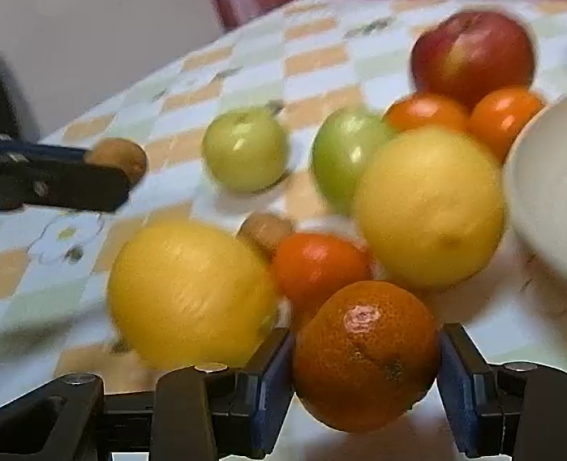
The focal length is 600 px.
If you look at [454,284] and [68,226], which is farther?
[68,226]

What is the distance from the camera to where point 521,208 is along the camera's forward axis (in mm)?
196

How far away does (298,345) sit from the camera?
5.48 inches

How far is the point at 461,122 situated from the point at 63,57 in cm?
123.0

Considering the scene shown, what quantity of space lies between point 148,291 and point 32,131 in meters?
1.355

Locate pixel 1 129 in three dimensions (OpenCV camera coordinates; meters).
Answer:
(-0.635, -0.213, 1.236)

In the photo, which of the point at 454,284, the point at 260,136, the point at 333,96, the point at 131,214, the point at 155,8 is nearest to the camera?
the point at 454,284

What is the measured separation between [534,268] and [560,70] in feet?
0.635

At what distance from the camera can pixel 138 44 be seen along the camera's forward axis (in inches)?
50.13

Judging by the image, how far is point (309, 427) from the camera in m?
0.185

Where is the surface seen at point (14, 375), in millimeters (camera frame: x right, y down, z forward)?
(-127, 68, 258)

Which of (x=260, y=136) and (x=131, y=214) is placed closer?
(x=260, y=136)

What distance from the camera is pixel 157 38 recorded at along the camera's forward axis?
126.2 cm

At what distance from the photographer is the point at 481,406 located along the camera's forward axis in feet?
0.327

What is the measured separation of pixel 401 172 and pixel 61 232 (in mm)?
249

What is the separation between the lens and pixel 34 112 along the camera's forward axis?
4.482 feet

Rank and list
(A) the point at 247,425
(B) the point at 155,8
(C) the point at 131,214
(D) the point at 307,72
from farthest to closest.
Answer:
(B) the point at 155,8 → (D) the point at 307,72 → (C) the point at 131,214 → (A) the point at 247,425

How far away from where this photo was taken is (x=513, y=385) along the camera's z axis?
0.100 metres

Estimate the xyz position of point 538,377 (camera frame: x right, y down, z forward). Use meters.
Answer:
(0.043, 0.026, 0.095)

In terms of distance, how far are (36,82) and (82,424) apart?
1.418 meters

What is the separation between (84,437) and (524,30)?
0.930 feet

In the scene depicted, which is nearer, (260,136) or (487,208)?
(487,208)

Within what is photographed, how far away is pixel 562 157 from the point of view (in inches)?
9.42
